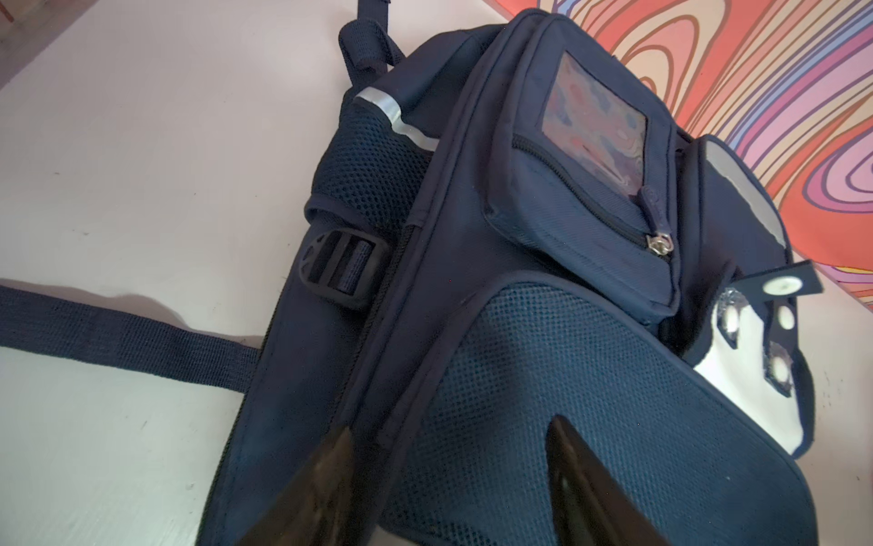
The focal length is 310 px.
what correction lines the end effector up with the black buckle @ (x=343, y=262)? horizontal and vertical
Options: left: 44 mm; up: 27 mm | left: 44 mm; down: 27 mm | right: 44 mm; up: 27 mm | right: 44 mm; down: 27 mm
left: 44 mm; up: 27 mm
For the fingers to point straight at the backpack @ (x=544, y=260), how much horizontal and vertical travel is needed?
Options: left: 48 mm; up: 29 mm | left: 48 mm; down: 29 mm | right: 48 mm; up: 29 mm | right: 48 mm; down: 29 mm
right: 48 mm; up: 29 mm
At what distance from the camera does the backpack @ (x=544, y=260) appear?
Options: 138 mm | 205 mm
138 mm
